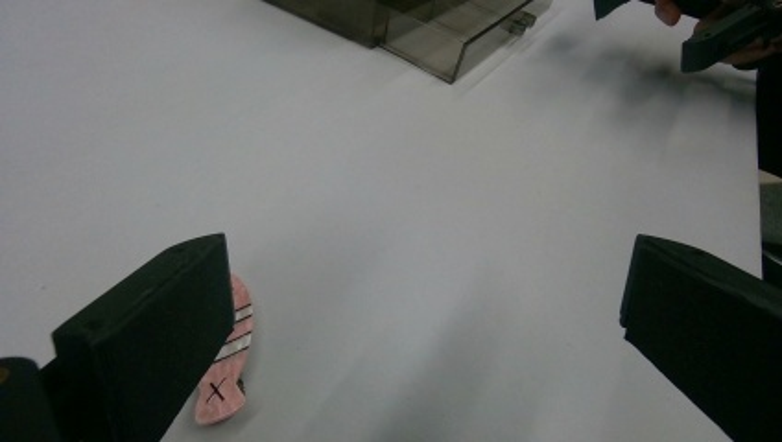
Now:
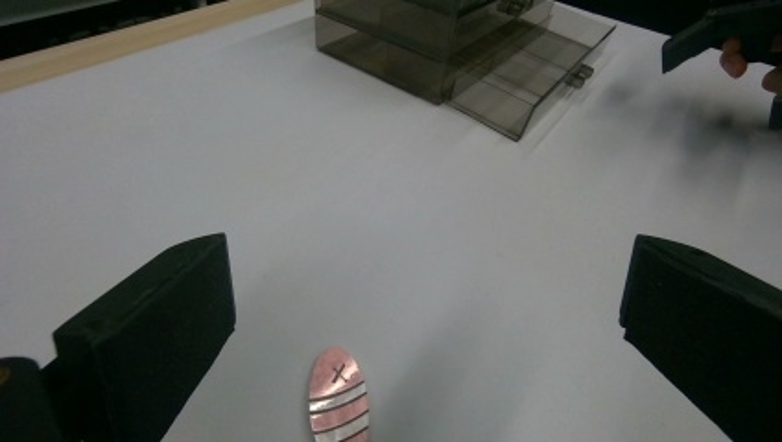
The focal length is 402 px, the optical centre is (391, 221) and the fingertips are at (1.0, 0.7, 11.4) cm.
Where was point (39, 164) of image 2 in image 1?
out of view
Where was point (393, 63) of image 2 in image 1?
[324, 4]
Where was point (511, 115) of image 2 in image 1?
[449, 60]
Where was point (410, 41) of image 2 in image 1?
out of view
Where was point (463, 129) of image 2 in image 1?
[397, 73]
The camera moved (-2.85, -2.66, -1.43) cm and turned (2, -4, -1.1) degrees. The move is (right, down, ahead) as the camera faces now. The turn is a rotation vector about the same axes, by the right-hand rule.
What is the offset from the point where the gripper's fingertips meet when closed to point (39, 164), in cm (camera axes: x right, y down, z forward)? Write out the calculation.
In image 1: out of view, so can't triangulate
Depth ≈ 23.4 cm
Right of the camera ≈ -20.7 cm
Down from the camera ≈ -3.3 cm
From the fingertips = (right, down, depth) − fingertips = (-20.7, -3.3, 23.4) − (1.0, 0.7, 11.4) = (-21.7, -4.0, 12.0) cm
Between the fingers? no
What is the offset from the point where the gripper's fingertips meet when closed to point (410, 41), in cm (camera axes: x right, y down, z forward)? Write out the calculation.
In image 1: out of view, so can't triangulate
Depth ≈ 30.0 cm
Right of the camera = (x − centre x) × depth ÷ focal length = (410 − 391) × 30.0 ÷ 402 = 1.4 cm
Down from the camera = (y − centre y) × depth ÷ focal length = (41 − 221) × 30.0 ÷ 402 = -13.4 cm
From the fingertips = (right, down, depth) − fingertips = (1.4, -13.4, 30.0) − (1.0, 0.7, 11.4) = (0.4, -14.1, 18.6) cm
Between the fingers? no
